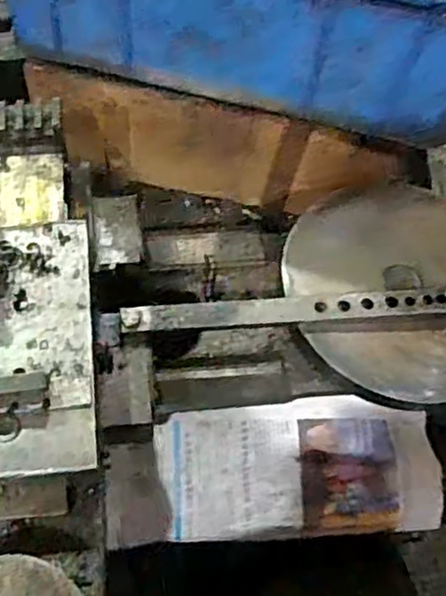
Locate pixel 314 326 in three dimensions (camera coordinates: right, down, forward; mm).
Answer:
(68, 21, 512)

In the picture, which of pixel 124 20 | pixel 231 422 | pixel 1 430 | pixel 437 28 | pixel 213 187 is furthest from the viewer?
pixel 213 187

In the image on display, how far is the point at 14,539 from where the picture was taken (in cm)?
42.6

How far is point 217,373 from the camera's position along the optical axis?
0.510 m

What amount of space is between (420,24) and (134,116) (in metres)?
0.270

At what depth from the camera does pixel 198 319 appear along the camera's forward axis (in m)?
0.497

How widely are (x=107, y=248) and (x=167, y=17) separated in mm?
190

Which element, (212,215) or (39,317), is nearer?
(39,317)

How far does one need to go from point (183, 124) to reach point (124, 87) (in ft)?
0.220

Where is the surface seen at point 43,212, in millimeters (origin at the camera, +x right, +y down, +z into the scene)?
(-147, -70, 517)

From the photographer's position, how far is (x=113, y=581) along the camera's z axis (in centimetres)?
54.7

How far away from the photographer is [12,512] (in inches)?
16.82

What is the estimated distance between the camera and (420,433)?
0.613 meters

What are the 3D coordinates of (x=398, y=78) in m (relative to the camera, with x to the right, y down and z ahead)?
(0.133, -0.168, 0.506)

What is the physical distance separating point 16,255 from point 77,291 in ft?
0.173

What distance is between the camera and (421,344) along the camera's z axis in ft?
1.709

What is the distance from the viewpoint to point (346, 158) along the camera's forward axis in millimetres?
617

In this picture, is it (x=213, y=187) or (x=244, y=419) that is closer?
(x=244, y=419)

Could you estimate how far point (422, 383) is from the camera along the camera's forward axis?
20.41 inches

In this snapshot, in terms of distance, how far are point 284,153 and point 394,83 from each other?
13.7cm

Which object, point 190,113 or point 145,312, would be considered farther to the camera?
point 190,113

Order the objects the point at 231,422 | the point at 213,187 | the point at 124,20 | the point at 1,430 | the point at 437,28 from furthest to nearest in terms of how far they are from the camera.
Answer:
1. the point at 213,187
2. the point at 231,422
3. the point at 124,20
4. the point at 437,28
5. the point at 1,430

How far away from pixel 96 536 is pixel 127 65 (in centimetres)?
37.8
